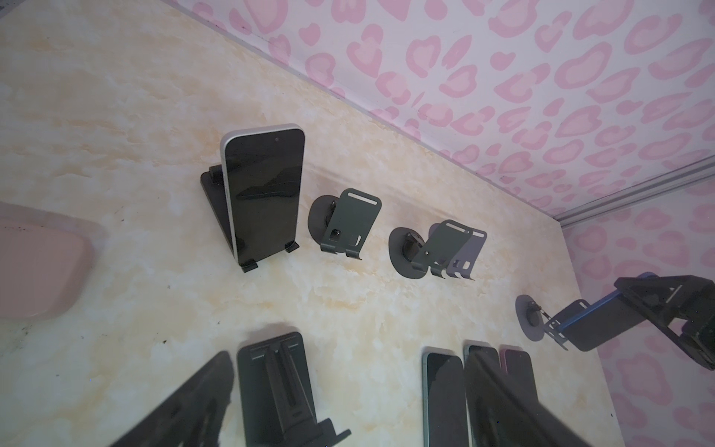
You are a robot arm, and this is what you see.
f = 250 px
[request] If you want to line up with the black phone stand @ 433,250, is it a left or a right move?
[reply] Looks like right.
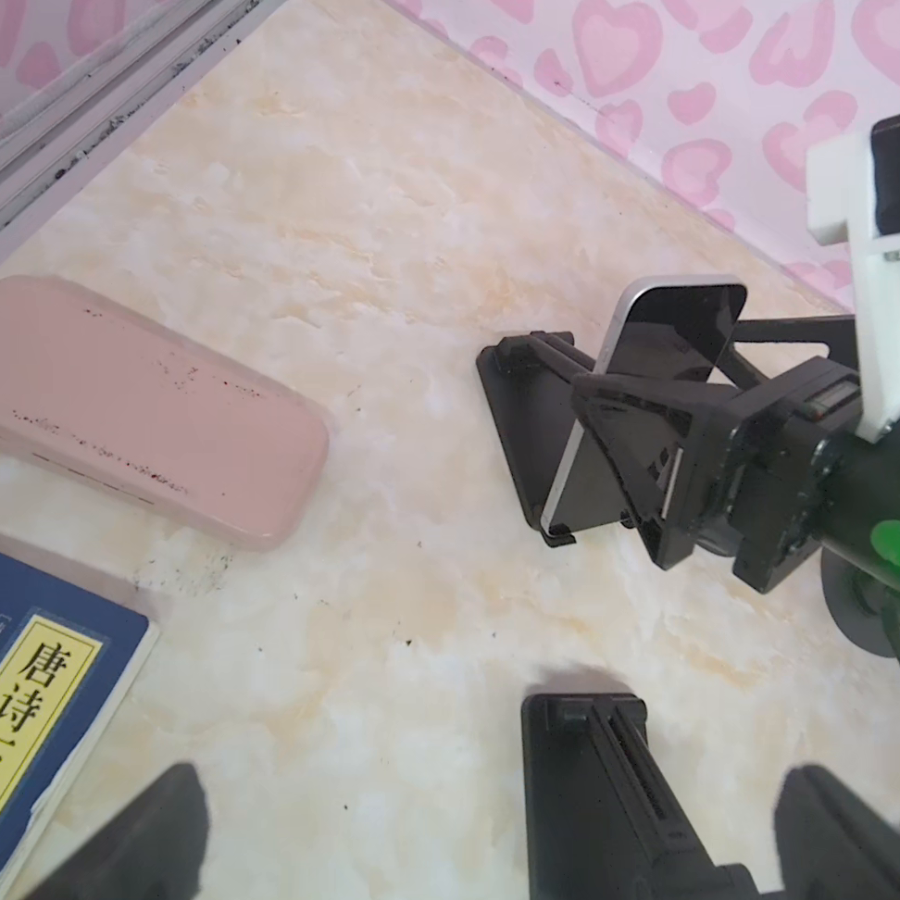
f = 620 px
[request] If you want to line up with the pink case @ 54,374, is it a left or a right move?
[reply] Looks like left.
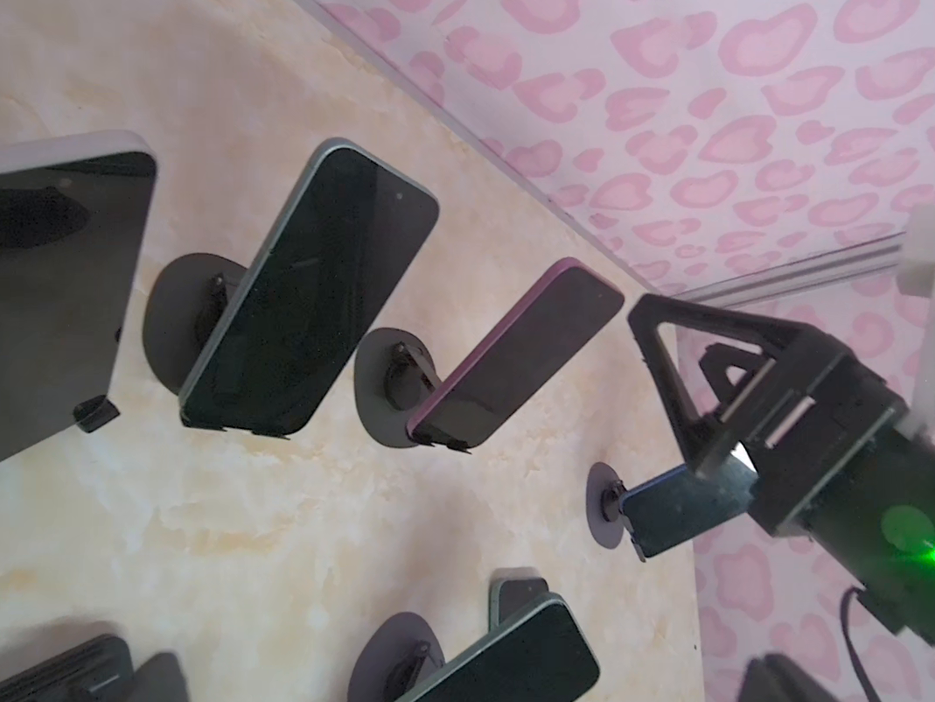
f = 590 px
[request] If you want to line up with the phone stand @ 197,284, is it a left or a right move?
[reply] Looks like left.
